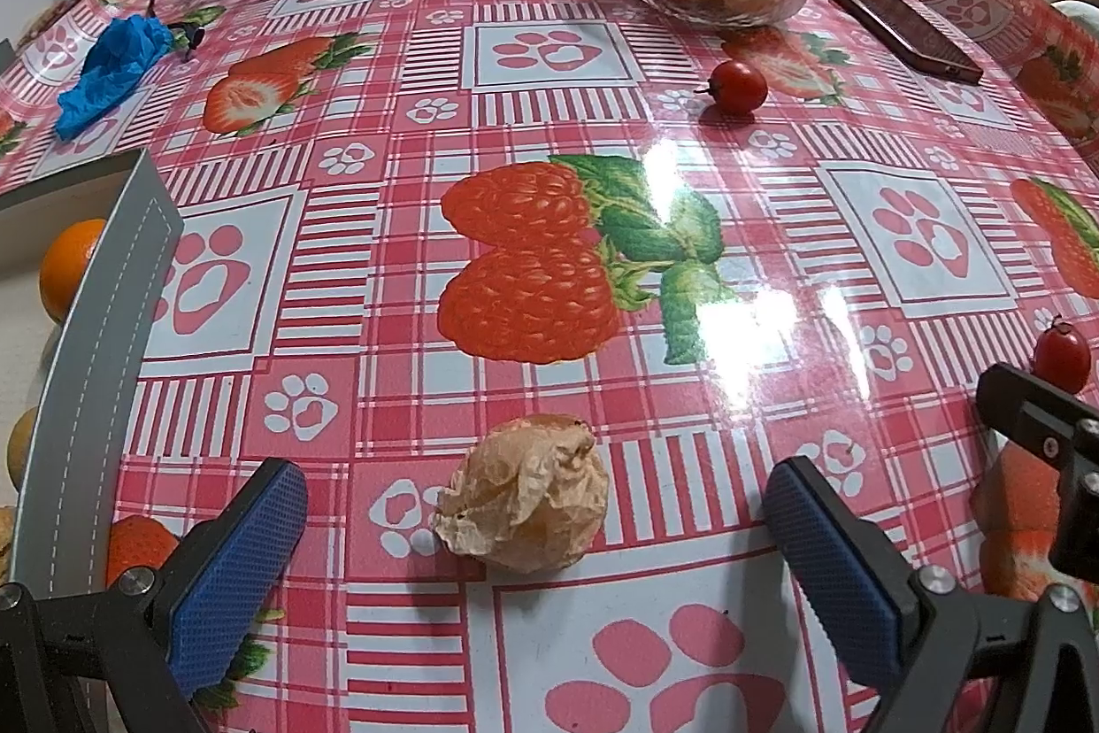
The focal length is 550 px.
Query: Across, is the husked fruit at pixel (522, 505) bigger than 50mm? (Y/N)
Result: N
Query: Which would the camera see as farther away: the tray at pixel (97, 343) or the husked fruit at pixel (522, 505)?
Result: the tray
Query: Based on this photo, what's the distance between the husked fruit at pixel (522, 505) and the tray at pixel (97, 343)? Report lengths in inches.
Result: 4.5in
